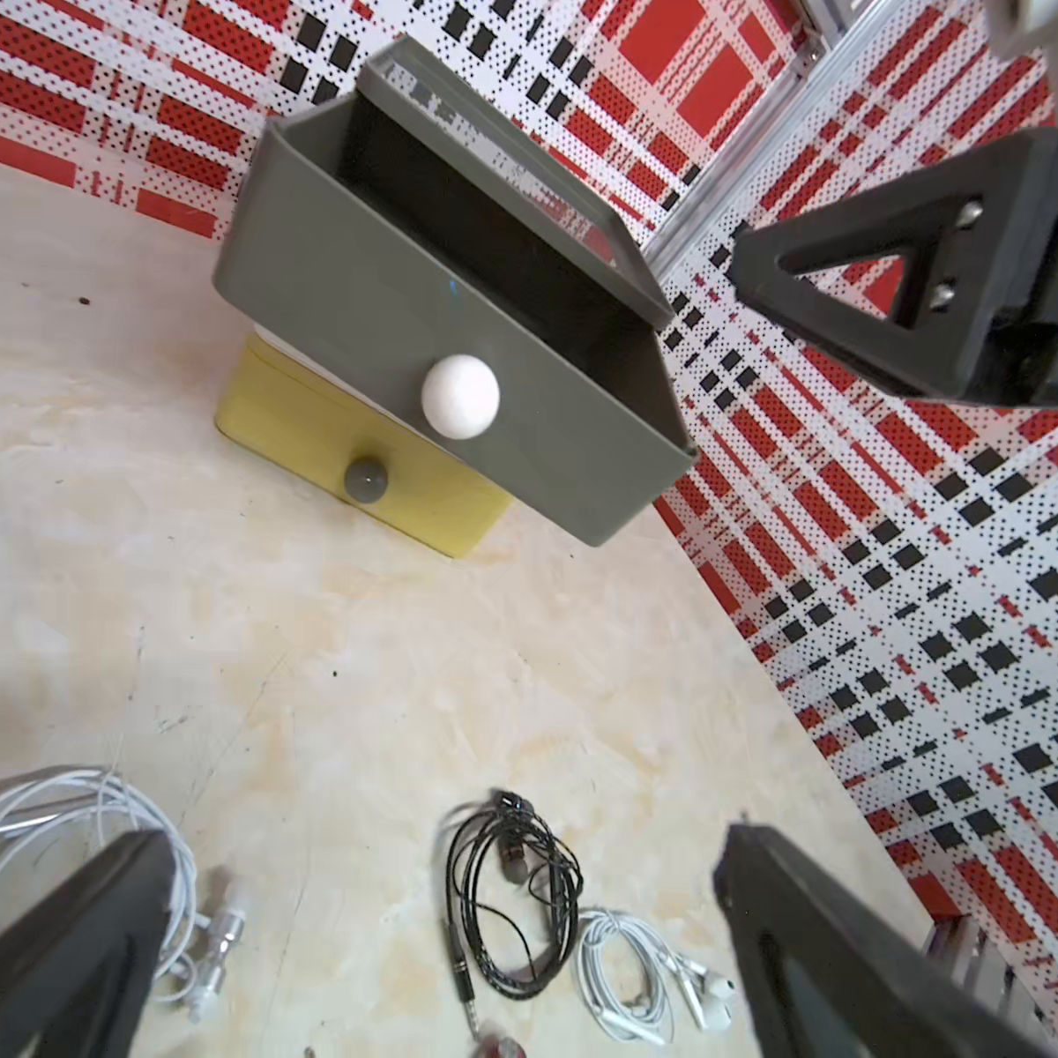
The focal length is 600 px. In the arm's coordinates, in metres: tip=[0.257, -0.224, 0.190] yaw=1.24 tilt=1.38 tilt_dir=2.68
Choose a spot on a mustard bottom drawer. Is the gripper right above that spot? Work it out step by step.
Mustard bottom drawer: at (291, 416)
Spot straight below the gripper: below the picture
Gap right in the picture ≈ -0.030 m
Gap up in the picture ≈ 0.286 m
Picture right, in the arm's axes = (cos(yaw), sin(yaw)) = (cos(1.24), sin(1.24)) = (0.325, 0.946)
Picture up, in the arm's axes = (-sin(yaw), cos(yaw)) = (-0.946, 0.325)
Move = gap right · picture right + gap up · picture up = -0.030 · (0.325, 0.946) + 0.286 · (-0.946, 0.325) = (-0.280, 0.065) m
Target = tip + move = (0.257, -0.224) + (-0.280, 0.065) = (-0.023, -0.159) m
Distance to move = √((-0.280)² + 0.065²) = 0.287 m
Lined up (within 0.02 m)? 0.287 ≥ 0.02, so no
